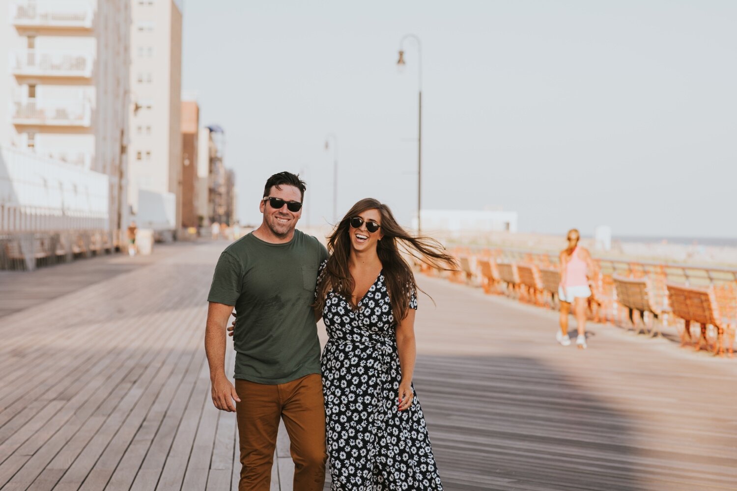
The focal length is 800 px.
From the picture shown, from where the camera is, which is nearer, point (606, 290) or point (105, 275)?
point (606, 290)

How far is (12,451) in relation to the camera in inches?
209

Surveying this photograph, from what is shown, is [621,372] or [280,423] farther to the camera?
[621,372]

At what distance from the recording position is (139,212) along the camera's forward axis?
58031mm

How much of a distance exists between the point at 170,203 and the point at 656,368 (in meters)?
63.2

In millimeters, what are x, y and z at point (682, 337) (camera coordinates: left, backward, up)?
(-4415, -11188, -1287)

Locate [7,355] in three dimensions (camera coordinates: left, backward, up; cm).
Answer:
(421, -929, -129)

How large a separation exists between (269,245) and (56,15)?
4963 cm

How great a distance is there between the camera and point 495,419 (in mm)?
6465

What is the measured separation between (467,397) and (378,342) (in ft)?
13.1

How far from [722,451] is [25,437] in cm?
501

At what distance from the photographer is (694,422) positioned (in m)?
6.64

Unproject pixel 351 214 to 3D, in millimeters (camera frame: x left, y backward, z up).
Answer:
(77, -3635, 142)

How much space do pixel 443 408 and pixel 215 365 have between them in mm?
3797

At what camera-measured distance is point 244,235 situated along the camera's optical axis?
12.1 feet

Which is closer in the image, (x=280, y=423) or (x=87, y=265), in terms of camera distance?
(x=280, y=423)

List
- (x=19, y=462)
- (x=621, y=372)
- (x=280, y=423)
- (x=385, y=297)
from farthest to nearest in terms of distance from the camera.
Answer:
(x=621, y=372) > (x=280, y=423) > (x=19, y=462) > (x=385, y=297)

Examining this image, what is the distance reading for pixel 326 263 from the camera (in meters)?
3.68

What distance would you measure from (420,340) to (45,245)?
21.8 m

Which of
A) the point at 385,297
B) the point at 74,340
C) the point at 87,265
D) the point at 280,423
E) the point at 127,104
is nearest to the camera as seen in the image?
the point at 385,297

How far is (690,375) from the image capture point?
8.91 m

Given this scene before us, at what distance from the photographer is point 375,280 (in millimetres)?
3598

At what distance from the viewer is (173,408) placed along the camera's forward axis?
6.71 m
